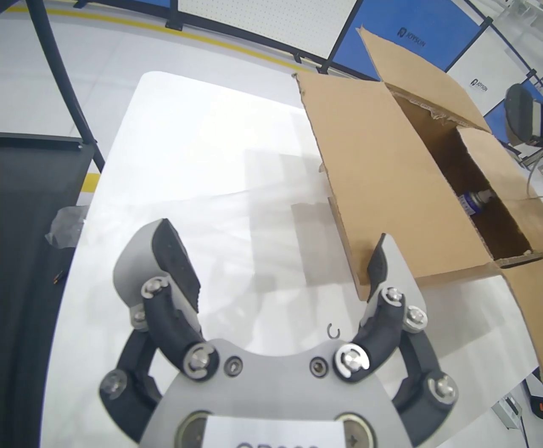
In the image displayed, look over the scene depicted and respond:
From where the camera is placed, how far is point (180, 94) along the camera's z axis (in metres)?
0.343

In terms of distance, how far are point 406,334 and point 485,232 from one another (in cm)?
38.7

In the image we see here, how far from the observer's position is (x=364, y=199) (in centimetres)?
14.4

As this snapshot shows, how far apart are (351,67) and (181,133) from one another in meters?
2.680

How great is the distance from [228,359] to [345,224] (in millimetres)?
103

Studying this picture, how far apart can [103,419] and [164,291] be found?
17.8 cm

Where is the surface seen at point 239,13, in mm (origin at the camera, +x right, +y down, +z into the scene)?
(-333, -1847, 1663)

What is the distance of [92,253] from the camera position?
0.636 feet

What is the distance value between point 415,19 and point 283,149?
271.0cm

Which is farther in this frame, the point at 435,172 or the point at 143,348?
the point at 435,172

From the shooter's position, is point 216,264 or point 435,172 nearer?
point 435,172

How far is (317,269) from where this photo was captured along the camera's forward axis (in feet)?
0.908

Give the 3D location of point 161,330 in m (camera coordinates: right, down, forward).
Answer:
(-0.039, 0.035, 0.066)

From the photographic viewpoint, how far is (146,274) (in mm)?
80

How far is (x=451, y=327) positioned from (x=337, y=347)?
1.279 feet

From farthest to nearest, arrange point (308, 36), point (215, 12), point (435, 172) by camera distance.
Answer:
point (308, 36), point (215, 12), point (435, 172)

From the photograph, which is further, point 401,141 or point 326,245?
point 326,245

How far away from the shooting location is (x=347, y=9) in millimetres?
1697

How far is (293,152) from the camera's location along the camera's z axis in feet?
1.221

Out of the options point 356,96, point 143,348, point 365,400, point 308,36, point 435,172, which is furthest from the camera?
point 308,36

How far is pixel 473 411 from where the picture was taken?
0.823 feet

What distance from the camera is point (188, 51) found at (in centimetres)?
152.8

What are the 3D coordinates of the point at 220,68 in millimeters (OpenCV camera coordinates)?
(-452, -1238, 1565)
